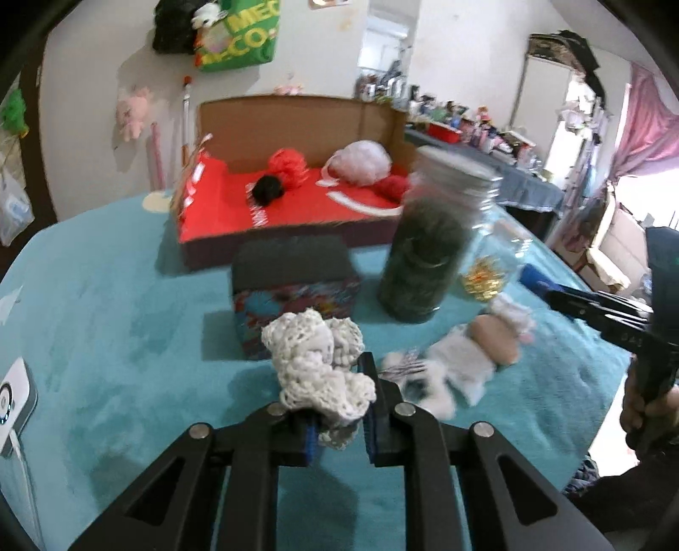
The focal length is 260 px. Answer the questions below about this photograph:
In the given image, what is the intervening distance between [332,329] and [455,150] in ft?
3.239

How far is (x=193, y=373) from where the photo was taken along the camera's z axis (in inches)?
5.63

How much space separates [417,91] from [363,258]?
142.5 centimetres

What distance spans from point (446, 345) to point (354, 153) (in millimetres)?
333

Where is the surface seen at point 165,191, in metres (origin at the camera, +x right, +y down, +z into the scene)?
(-0.282, -0.166, 0.326)

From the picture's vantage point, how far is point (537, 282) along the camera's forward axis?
186mm

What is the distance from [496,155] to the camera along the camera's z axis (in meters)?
1.039

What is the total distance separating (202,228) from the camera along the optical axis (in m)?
0.218

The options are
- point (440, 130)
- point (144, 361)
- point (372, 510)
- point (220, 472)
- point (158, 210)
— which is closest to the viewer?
point (220, 472)

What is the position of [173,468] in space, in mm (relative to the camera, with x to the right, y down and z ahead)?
(-47, 50, 50)

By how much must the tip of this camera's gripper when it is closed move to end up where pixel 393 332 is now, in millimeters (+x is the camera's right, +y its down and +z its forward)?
(40, -6, 63)

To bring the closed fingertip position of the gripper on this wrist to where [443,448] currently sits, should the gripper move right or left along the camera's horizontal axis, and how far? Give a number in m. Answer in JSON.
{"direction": "right", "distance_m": 0.029}

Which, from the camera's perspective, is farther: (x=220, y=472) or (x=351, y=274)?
(x=351, y=274)

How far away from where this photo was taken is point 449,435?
0.229ft

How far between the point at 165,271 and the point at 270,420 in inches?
7.97

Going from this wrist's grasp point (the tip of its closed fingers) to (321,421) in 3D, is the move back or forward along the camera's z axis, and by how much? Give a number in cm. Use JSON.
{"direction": "back", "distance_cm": 4.9}

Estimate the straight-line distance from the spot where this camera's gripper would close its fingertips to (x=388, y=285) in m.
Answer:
0.086

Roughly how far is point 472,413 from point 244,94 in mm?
1336

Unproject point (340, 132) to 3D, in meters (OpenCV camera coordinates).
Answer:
(0.001, -0.286, 0.396)

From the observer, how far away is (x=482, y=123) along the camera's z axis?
122.2 cm

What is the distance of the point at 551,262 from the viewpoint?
33.9 cm

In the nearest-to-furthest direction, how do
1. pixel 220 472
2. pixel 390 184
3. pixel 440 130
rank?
pixel 220 472 → pixel 390 184 → pixel 440 130

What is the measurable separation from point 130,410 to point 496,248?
0.313 m

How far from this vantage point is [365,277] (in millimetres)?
235

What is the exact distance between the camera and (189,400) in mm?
130

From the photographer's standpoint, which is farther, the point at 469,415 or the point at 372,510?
the point at 469,415

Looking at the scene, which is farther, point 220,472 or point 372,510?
point 372,510
